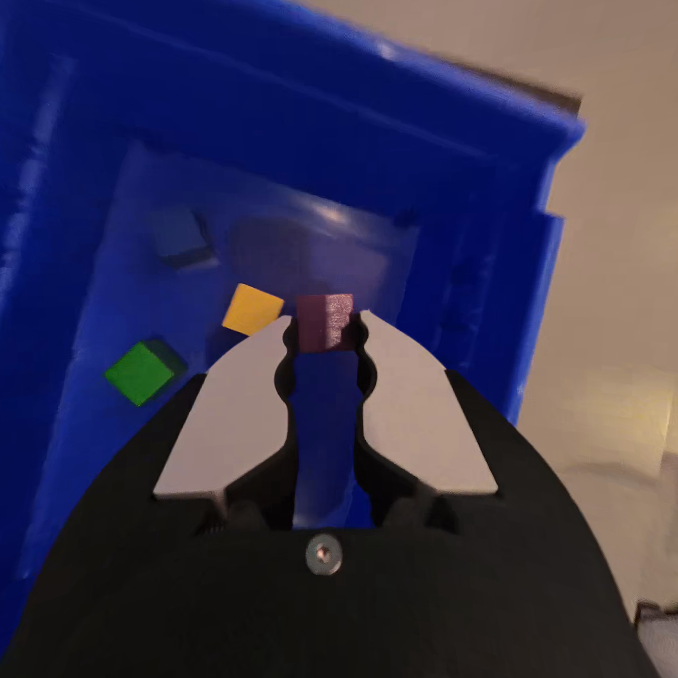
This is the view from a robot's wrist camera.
[request] 9.9 in: is the spot at pixel 332,92 farther than that from the camera?
[reply] nope
[request] Which is the more faraway one, the spot at pixel 661,19 or the spot at pixel 5,446? Reply in plain English.
[reply] It's the spot at pixel 661,19.
[request] The spot at pixel 560,398 is further than the spot at pixel 506,290 by how much? Reply in plain English.
[reply] My estimate is 4.3 in.
[request] Does the spot at pixel 410,228 fall at a range of less than 20 in from the camera?
[reply] yep
[request] Say the depth of the spot at pixel 57,141. Reply in plain English.
[reply] I'd estimate 5.2 in.
